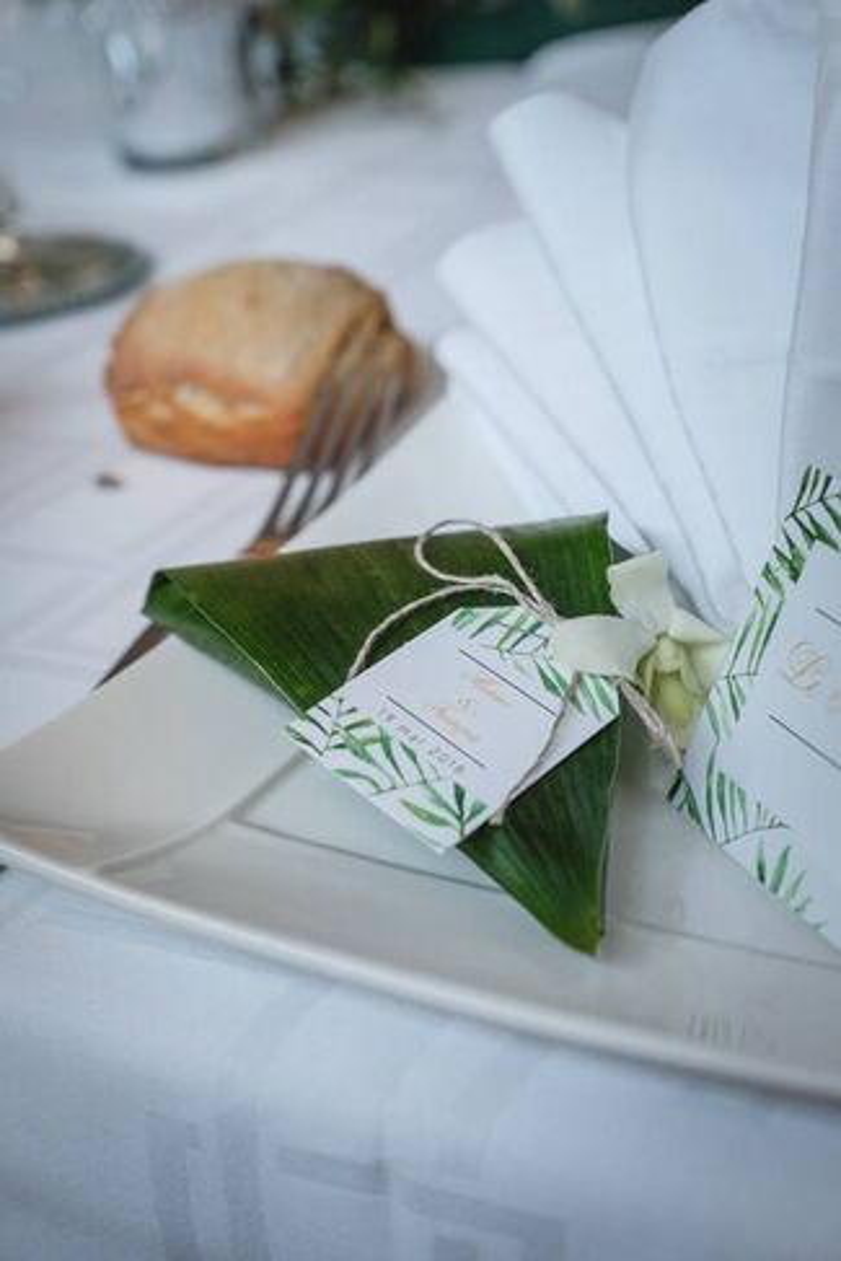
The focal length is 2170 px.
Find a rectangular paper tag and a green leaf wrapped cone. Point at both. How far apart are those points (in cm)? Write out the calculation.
Rectangular paper tag: at (456, 721), depth: about 45.8 cm
Green leaf wrapped cone: at (337, 617), depth: about 48.8 cm
Offset in the image plane: about 3.4 cm
Depth offset = 48.8 - 45.8 = 3.0 cm
Straight-line distance = sqrt(offset in the image plane^2 + depth offset^2) = sqrt(3.4^2 + 3.0^2) = 4.5 cm
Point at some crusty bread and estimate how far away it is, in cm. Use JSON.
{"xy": [247, 358], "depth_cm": 64.6}
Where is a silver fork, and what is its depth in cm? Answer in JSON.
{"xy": [316, 469], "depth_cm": 62.0}
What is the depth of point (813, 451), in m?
0.457
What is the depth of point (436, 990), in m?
0.405
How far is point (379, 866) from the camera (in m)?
0.440
